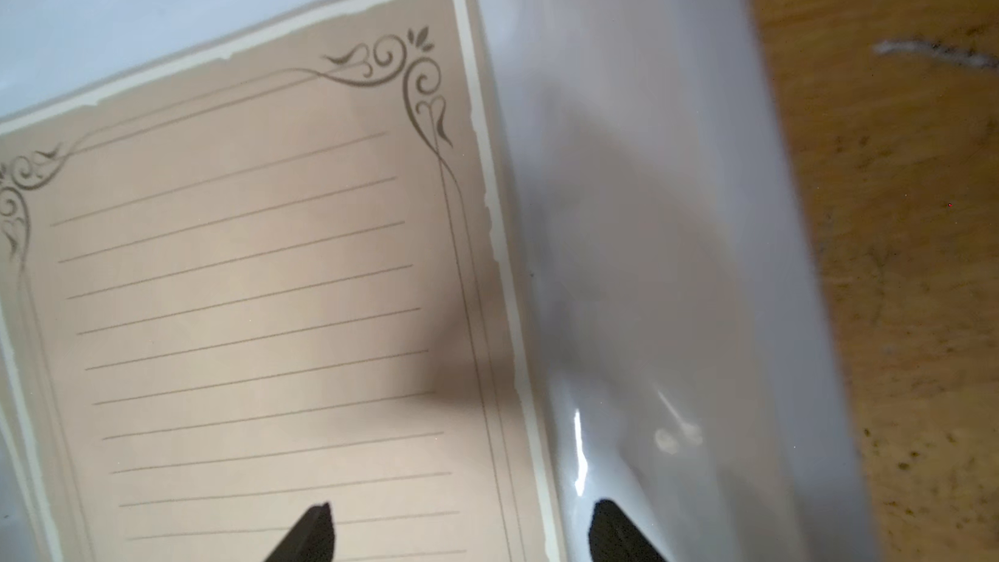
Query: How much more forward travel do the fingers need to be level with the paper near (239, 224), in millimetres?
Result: About 58 mm.
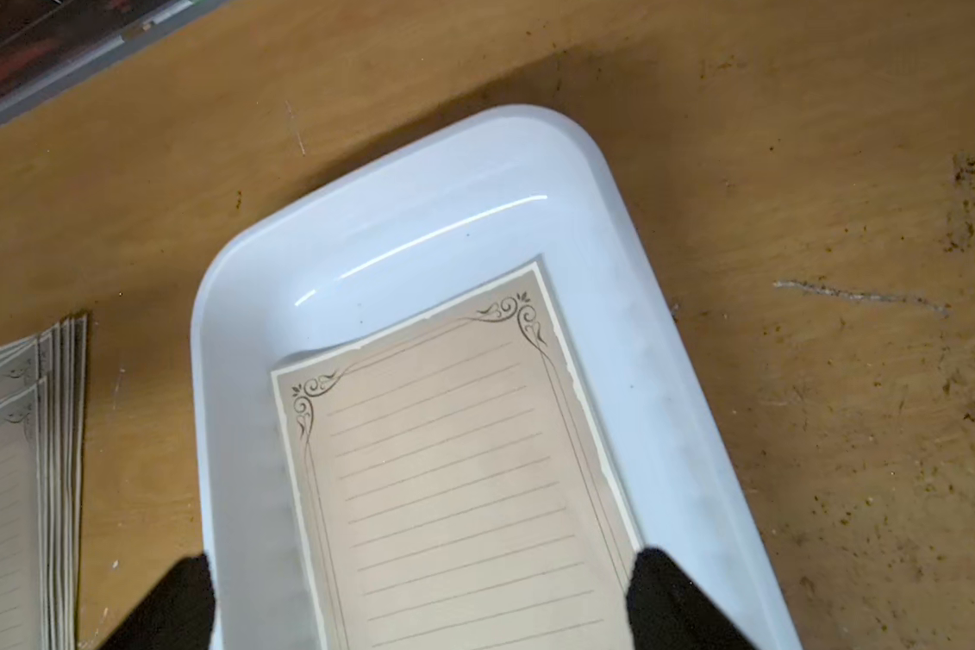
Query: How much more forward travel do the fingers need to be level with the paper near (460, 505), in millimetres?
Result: About 164 mm.
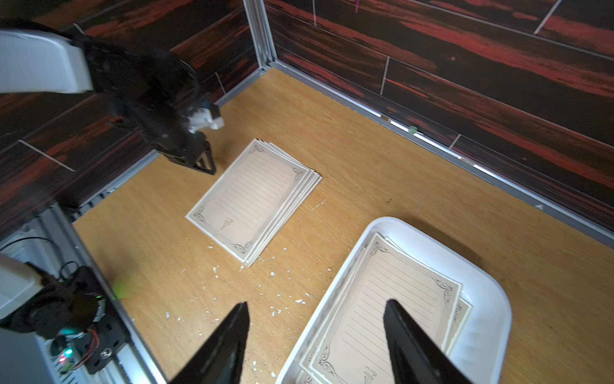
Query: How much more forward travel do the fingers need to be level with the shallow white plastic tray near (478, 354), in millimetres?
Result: About 131 mm.
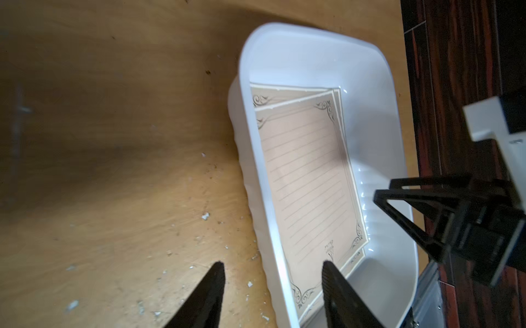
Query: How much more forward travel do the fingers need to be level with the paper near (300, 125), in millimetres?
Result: About 181 mm.
